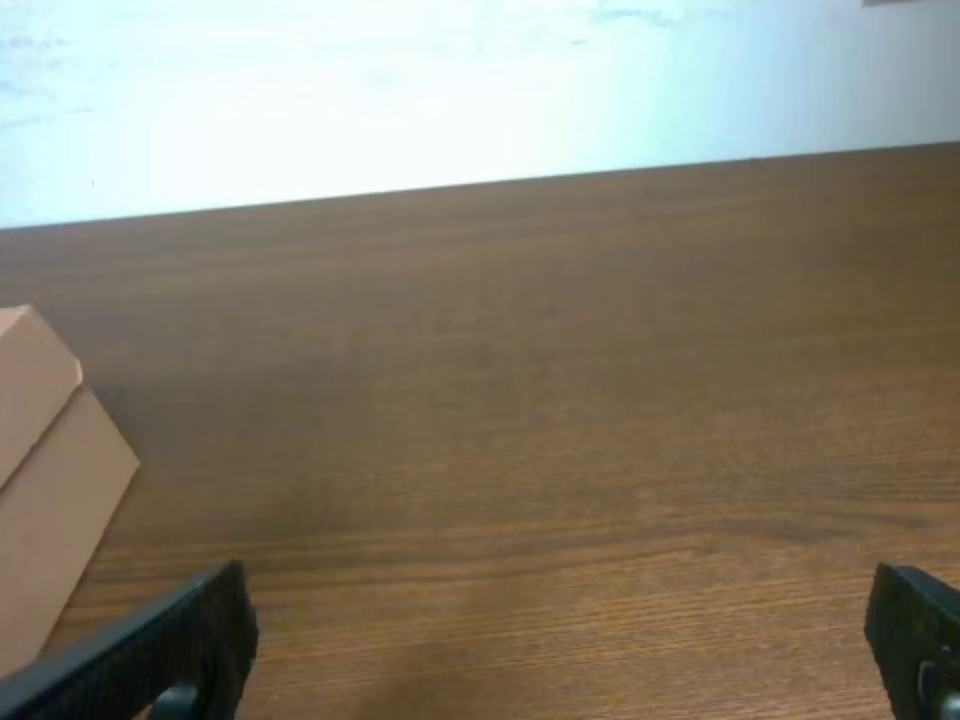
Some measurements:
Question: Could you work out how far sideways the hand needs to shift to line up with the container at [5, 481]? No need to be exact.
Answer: About 215 millimetres left.

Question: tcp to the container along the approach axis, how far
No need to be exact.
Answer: Something like 130 millimetres.

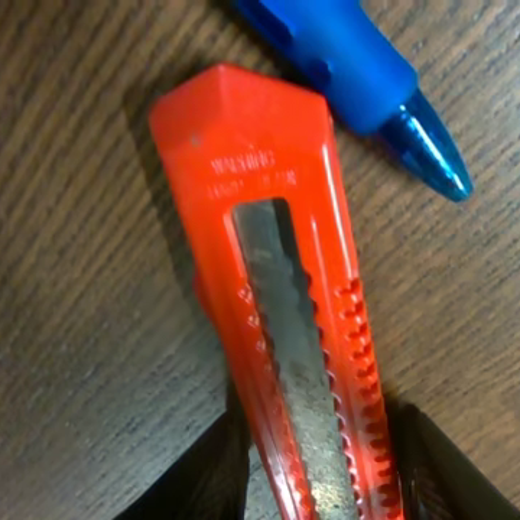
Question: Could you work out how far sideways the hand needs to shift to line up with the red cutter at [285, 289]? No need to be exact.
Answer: About 6 millimetres left.

